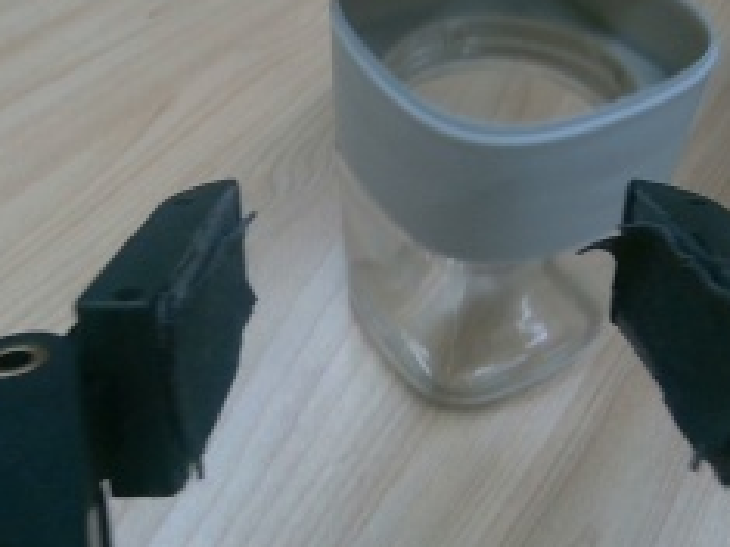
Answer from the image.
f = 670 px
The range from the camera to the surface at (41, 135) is 283 mm.
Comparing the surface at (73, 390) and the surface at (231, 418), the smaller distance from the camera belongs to the surface at (73, 390).
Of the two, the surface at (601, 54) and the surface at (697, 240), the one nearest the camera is the surface at (697, 240).
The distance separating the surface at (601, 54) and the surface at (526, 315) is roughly 87 mm.
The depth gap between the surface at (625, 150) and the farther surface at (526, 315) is 87 mm.
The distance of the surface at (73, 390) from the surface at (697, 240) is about 75 mm.
